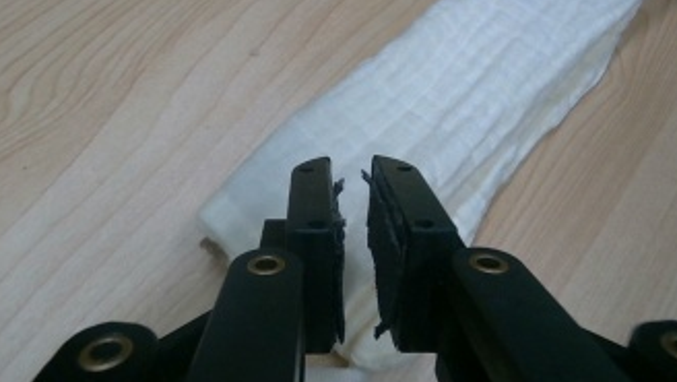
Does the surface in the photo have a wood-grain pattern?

Yes, it has a light wood-grain pattern.

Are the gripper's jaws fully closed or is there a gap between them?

Slightly open, with a gap

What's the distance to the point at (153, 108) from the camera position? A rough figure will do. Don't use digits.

Seven inches.

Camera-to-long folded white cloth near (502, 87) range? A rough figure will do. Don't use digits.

Seven inches.

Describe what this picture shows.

A black two-fingered gripper is held over a white cloth lying on a light wood-grain surface.

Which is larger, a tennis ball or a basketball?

A basketball

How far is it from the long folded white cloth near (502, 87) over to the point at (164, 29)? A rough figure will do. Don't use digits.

Five inches.

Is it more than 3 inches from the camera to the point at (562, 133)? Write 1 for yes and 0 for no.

1

